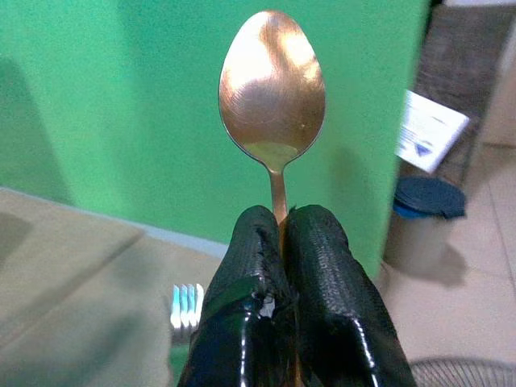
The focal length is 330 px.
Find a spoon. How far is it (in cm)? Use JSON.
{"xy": [273, 85], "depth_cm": 11.6}
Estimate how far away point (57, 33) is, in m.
0.283
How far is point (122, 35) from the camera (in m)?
0.255
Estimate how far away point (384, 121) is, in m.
0.202
